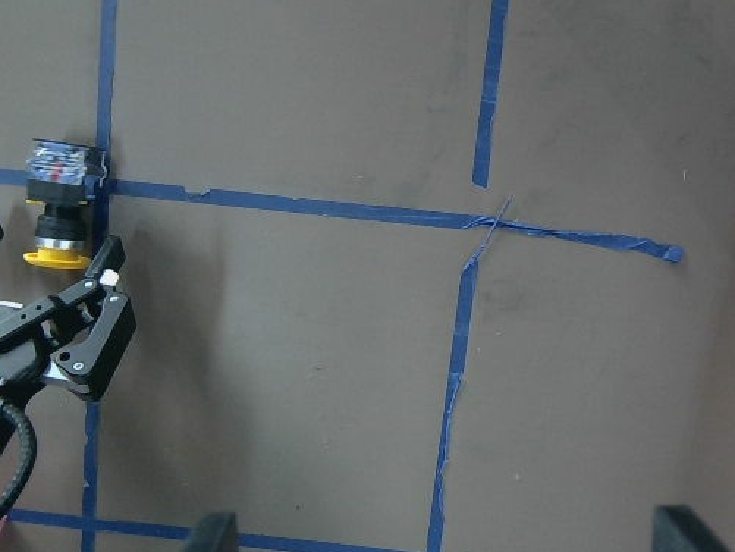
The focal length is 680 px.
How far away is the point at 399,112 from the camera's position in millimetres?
428

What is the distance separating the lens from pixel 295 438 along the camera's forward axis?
46.5cm

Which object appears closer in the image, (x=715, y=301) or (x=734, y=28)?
(x=734, y=28)

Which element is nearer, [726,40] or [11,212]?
[726,40]

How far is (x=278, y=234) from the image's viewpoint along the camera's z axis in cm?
44.4

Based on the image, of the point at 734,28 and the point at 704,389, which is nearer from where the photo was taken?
the point at 734,28

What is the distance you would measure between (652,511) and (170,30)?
17.61 inches

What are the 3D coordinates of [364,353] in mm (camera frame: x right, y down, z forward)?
(-2, 51, 453)

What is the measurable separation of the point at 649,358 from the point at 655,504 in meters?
0.103

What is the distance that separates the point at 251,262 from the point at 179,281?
0.163 feet

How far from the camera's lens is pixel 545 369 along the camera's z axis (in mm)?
448

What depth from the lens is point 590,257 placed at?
435 mm

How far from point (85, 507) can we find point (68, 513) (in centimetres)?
1.4

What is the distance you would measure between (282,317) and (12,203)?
0.626 feet

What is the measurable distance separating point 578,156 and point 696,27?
10.3cm

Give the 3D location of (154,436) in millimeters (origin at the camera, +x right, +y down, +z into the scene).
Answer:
(-146, 110, 471)

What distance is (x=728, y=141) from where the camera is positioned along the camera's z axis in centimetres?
41.9

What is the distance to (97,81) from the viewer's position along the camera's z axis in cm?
43.6

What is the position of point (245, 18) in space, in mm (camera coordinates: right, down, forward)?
(-75, -159, 424)

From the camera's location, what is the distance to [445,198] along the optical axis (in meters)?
0.434

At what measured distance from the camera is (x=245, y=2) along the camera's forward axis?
1.387ft
